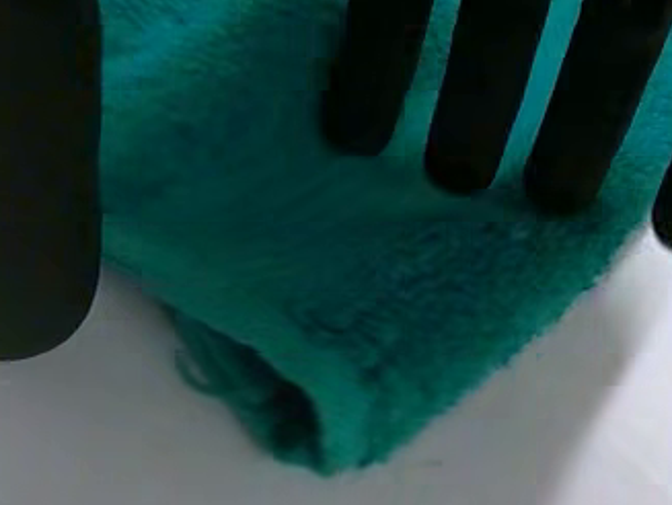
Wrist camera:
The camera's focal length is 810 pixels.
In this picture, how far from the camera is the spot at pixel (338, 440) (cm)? About 11.8 cm.
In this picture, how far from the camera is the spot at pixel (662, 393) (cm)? About 15.5 cm.
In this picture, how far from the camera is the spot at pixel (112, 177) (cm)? About 13.2 cm.
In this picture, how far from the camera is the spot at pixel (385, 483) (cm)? About 12.0 cm.
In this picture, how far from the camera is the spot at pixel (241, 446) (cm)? About 11.6 cm.
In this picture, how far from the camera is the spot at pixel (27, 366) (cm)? About 11.3 cm.
